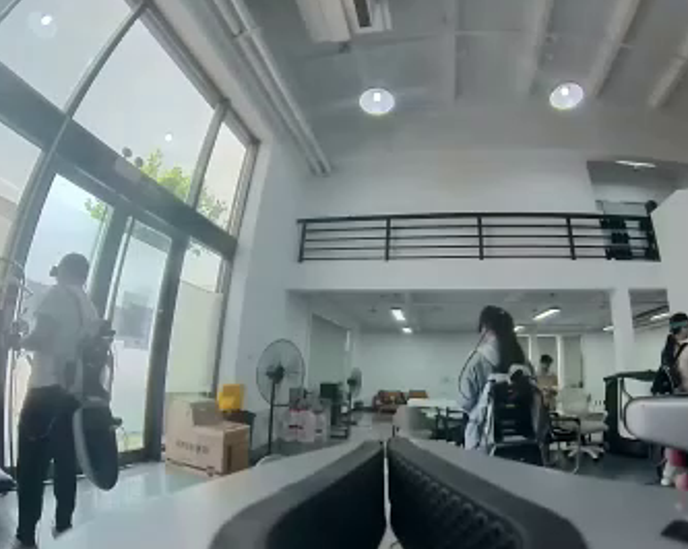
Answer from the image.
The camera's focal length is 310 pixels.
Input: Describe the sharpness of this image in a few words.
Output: Slightly soft and hazy
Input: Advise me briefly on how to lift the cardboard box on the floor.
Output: Support it from underneath with both hands
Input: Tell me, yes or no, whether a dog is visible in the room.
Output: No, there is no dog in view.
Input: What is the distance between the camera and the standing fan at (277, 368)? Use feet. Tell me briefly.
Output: Depth: 11.3 feet.
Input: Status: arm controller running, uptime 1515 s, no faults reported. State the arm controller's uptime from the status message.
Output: 1515 s
